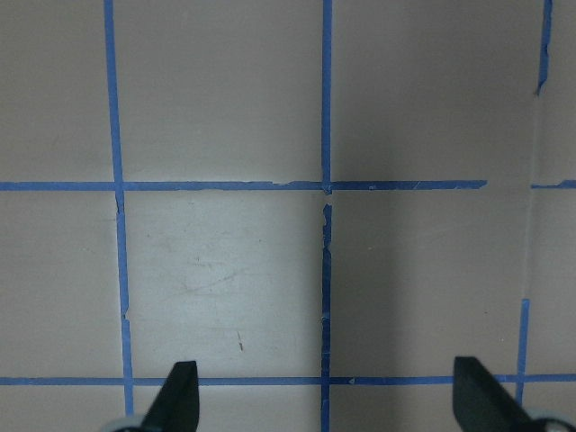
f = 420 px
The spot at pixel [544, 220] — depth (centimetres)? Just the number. 49
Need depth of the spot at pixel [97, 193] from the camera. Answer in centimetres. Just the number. 48
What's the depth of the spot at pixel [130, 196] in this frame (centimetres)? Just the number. 48
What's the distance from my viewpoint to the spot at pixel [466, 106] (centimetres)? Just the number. 47
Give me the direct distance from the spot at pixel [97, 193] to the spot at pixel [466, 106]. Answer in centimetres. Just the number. 44
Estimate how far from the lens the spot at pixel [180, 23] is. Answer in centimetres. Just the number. 46
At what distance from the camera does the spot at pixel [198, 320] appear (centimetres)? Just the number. 50
